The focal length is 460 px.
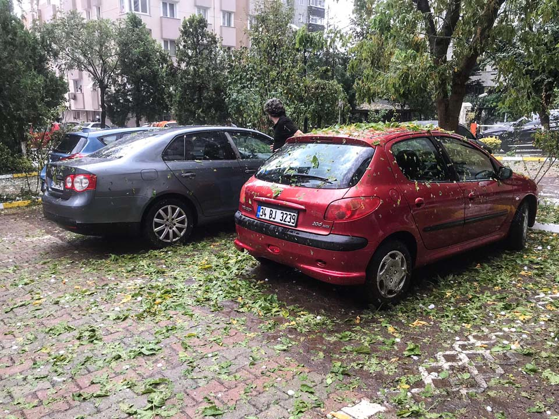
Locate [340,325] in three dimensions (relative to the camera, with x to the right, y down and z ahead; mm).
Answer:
(528, 994, 3973)

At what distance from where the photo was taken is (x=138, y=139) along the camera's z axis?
643 cm

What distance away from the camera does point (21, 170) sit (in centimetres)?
1091

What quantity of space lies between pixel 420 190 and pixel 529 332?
1514mm

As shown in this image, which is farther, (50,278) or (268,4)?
(268,4)

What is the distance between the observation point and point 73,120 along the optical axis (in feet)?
142

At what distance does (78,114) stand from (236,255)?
4423cm

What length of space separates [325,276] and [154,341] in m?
1.50

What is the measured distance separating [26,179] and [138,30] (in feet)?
61.0

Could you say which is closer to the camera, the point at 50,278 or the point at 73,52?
the point at 50,278

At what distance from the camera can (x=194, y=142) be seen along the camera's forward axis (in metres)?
6.52

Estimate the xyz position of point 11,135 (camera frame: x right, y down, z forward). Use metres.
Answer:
(-6.06, -1.67, 10.46)

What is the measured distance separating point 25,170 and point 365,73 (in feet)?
25.2

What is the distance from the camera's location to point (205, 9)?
38188 millimetres

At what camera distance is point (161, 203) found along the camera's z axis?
6.08 metres

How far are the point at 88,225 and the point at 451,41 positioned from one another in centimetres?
657

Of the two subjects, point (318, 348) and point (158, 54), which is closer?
point (318, 348)

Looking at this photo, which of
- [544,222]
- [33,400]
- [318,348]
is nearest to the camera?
[33,400]

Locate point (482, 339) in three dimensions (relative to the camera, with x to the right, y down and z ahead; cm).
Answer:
(163, 105, 372)

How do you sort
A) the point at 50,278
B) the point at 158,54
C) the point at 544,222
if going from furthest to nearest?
the point at 158,54 → the point at 544,222 → the point at 50,278

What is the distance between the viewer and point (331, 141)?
180 inches

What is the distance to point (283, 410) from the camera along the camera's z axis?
283 centimetres

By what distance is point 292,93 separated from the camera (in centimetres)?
1089
